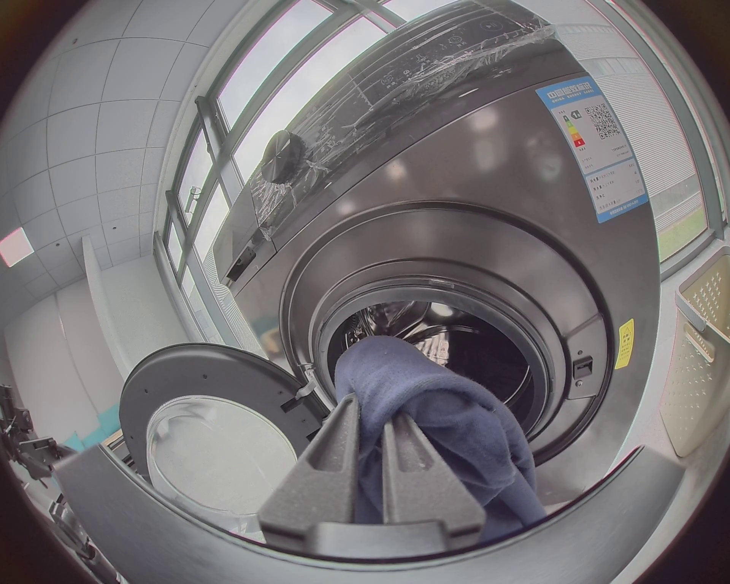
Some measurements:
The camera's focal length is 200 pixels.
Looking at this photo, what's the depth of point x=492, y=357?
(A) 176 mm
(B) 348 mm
B
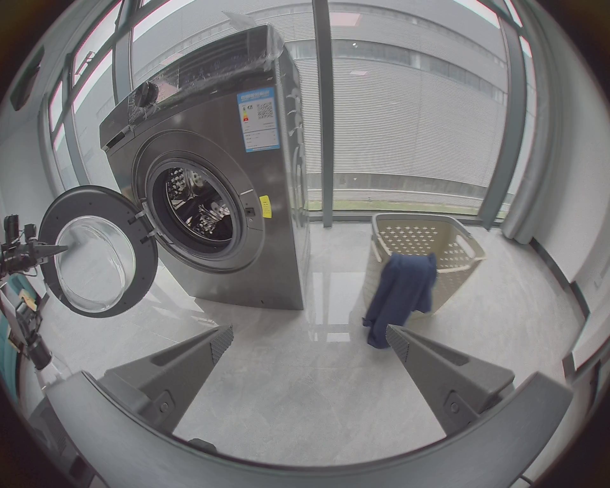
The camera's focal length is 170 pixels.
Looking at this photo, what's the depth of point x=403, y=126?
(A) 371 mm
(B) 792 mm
B
